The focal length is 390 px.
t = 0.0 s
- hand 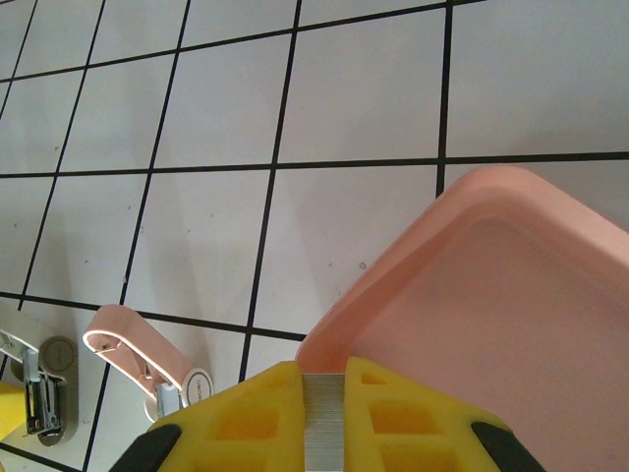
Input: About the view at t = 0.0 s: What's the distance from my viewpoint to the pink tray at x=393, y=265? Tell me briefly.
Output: Approximately 6.7 inches.
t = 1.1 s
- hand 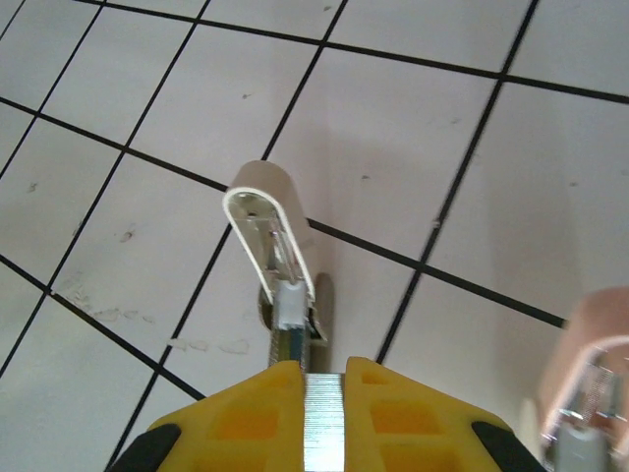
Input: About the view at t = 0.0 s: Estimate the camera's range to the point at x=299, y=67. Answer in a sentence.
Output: The camera is 10.0 inches from the point at x=299, y=67.
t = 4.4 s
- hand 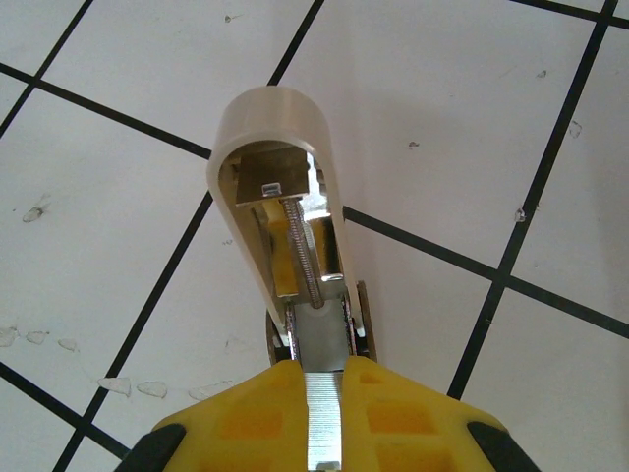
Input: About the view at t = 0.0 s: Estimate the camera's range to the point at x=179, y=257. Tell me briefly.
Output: 9.9 inches from the camera.
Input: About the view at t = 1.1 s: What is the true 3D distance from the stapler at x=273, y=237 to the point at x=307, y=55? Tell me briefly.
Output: Looks like 5.2 inches.
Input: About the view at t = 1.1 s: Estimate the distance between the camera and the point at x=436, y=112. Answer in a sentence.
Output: It's 7.5 inches away.
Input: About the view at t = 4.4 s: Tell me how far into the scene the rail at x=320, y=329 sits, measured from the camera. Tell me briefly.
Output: 4.0 inches or so.
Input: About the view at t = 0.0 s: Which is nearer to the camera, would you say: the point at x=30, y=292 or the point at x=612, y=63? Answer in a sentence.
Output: Pretty sure it's the point at x=612, y=63.
